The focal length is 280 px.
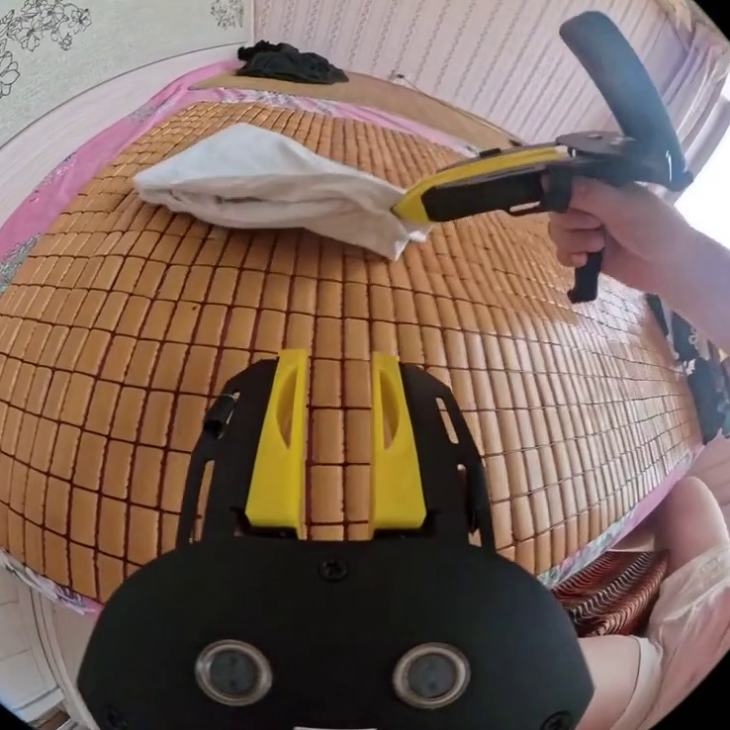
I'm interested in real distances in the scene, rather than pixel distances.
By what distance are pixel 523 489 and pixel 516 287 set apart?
1.108 ft

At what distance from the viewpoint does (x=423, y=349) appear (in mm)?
318

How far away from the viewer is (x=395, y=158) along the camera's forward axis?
1.823ft

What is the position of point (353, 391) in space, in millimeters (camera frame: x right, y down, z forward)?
(-11, 26, 271)

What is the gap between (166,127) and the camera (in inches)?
15.58

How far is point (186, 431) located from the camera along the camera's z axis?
20.6 cm

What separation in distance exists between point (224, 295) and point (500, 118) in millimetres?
2281

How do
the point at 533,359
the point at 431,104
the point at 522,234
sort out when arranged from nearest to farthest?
the point at 533,359
the point at 522,234
the point at 431,104

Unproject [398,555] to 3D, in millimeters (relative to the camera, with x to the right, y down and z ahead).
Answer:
(7, 40, 51)

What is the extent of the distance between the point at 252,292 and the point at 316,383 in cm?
12.5

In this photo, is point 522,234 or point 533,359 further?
point 522,234

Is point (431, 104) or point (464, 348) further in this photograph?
point (431, 104)

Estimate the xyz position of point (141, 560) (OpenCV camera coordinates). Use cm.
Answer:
(-17.6, 16.3, 14.7)

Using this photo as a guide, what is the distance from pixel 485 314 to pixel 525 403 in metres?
0.137

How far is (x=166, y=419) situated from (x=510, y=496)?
35.7 cm

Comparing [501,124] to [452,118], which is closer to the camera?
[452,118]

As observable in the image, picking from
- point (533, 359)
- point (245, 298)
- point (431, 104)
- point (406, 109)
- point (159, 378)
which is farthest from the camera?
point (431, 104)

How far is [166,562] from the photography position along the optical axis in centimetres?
4.2

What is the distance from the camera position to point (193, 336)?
242mm

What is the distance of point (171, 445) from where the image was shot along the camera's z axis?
197 millimetres

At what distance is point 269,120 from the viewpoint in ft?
1.676

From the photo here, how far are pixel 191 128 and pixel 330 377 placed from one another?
2.229 feet

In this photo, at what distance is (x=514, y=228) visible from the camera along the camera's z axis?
0.576 meters
